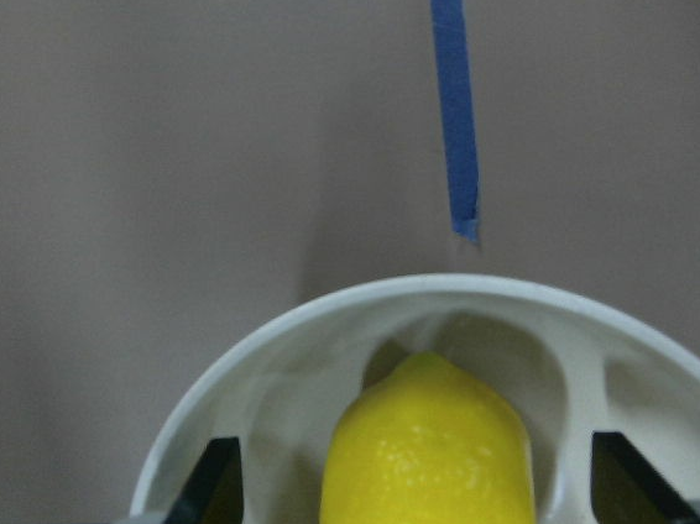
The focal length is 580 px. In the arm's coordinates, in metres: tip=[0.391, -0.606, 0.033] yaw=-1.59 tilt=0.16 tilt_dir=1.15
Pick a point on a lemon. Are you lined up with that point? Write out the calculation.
Lemon: at (429, 456)
Where the gripper would land: (412, 447)
Offset right in the picture ≈ 0.006 m
Offset up in the picture ≈ 0.007 m
Picture right, in the arm's axes = (cos(yaw), sin(yaw)) = (cos(-1.59), sin(-1.59)) = (-0.019, -1.000)
Picture up, in the arm's axes = (-sin(yaw), cos(yaw)) = (1.000, -0.019)
Move = offset right × picture right + offset up × picture up = 0.006 × (-0.019, -1.000) + 0.007 × (1.000, -0.019) = (0.007, -0.006) m
New position = tip + move = (0.391, -0.606) + (0.007, -0.006) = (0.398, -0.612) m
Length of the move = √(0.007² + (-0.006)²) = 0.009 m
Lined up (within 0.02 m)? 0.009 < 0.02, so yes
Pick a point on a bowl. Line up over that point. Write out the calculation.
Bowl: at (580, 367)
Where the gripper would land: (412, 447)
Offset right in the picture ≈ 0.052 m
Offset up in the picture ≈ 0.014 m
Picture right, in the arm's axes = (cos(yaw), sin(yaw)) = (cos(-1.59), sin(-1.59)) = (-0.019, -1.000)
Picture up, in the arm's axes = (-sin(yaw), cos(yaw)) = (1.000, -0.019)
Move = offset right × picture right + offset up × picture up = 0.052 × (-0.019, -1.000) + 0.014 × (1.000, -0.019) = (0.013, -0.052) m
New position = tip + move = (0.391, -0.606) + (0.013, -0.052) = (0.404, -0.658) m
Length of the move = √(0.013² + (-0.052)²) = 0.054 m
Lined up before the move (within 0.02 m)? 0.054 ≥ 0.02, so no
